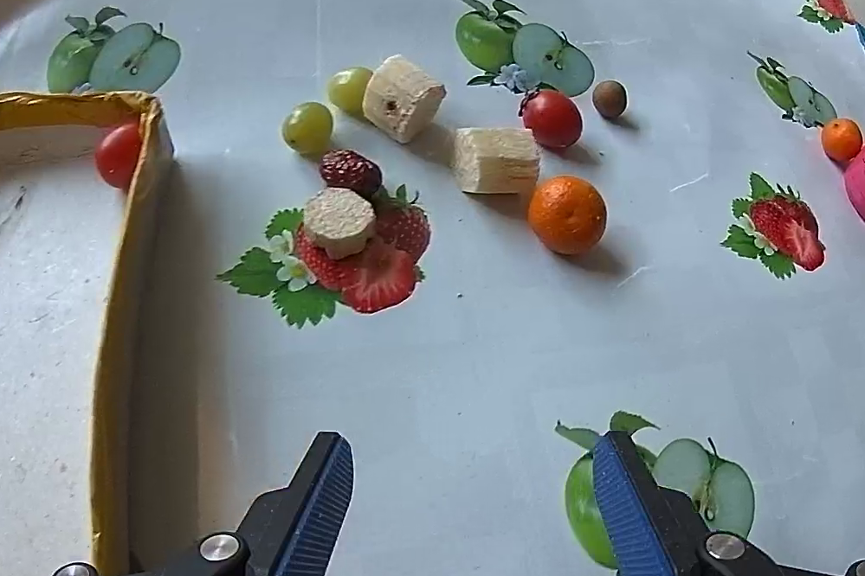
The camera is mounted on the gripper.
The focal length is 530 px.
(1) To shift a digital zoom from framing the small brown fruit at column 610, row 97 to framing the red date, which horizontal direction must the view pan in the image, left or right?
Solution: Left
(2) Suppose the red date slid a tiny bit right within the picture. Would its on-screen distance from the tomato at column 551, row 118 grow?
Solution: No
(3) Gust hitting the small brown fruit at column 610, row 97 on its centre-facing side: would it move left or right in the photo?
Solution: Right
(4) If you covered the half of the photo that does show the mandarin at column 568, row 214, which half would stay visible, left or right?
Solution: Left
